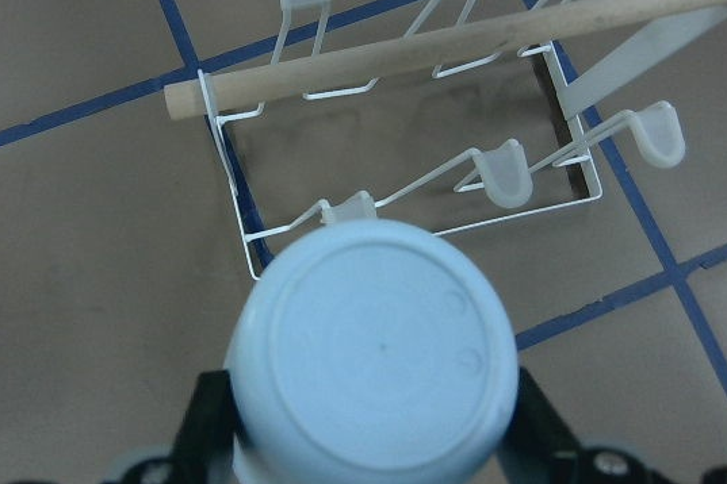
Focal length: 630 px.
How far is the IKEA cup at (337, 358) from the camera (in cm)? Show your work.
Actual span ~ 6.4 cm
Edge pixels: (226, 358), (517, 358)
Span in pixels = 517 - 226 = 291 px
Depth = focal length * actual span / span in pixels = 630 * 6.4 / 291 = 13.9 cm
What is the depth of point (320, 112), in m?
0.414
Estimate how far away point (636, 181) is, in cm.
41.5
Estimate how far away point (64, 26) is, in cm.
42.0
